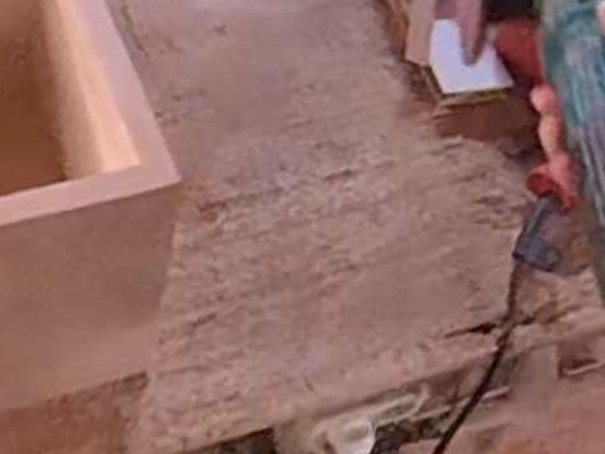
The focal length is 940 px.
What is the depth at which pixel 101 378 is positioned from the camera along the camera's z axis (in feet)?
2.239

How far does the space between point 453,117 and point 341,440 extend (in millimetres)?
306

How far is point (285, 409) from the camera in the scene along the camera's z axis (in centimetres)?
71.2

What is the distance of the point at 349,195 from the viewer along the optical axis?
818 mm

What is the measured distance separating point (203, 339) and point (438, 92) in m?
0.336

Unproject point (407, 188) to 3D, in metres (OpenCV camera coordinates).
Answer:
(0.087, -0.034, 0.838)

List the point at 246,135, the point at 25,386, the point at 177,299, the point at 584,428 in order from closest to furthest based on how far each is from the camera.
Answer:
the point at 25,386, the point at 177,299, the point at 246,135, the point at 584,428

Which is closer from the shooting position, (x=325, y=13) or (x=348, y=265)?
(x=348, y=265)

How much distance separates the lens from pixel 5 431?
631 millimetres

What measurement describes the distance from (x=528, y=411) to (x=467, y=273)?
2.038 ft

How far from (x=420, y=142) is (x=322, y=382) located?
0.820 ft

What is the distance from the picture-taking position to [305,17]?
3.021 ft

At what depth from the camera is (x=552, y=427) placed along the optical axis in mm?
1378

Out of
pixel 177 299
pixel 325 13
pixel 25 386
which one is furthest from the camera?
pixel 325 13

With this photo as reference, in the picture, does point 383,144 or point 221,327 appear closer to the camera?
point 221,327

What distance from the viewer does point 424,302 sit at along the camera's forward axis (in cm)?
77.6

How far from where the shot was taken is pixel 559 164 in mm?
544

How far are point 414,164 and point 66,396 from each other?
1.201 feet

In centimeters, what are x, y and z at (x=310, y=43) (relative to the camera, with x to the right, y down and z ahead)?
(0.6, -17.3, 89.9)

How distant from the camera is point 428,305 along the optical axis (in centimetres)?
77.5

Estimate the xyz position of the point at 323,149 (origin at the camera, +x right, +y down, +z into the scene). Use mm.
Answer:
(17, -68, 836)

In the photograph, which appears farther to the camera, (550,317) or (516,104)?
(516,104)

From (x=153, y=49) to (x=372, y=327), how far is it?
31.8cm
